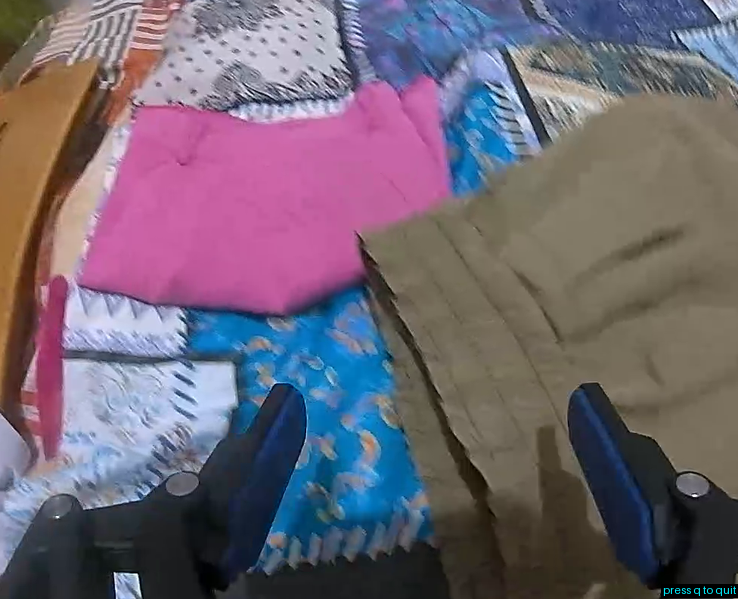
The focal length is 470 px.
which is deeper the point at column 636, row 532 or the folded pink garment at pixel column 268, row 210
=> The folded pink garment at pixel column 268, row 210.
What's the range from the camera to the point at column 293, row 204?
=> ~11.8 inches.
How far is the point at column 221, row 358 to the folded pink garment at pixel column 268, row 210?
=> ~4.0 inches.
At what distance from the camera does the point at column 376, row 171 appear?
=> ~11.1 inches.
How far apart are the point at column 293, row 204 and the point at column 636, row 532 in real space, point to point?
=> ~10.9 inches.
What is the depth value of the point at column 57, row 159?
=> ~15.8 inches.
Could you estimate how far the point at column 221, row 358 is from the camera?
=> ~10.7 inches.
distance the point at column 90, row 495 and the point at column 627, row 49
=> ~18.6 inches.
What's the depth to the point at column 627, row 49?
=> ~11.4 inches.
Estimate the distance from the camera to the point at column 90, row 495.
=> ~7.7 inches.
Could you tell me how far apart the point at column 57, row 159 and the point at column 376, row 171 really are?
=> ~14.5 inches.
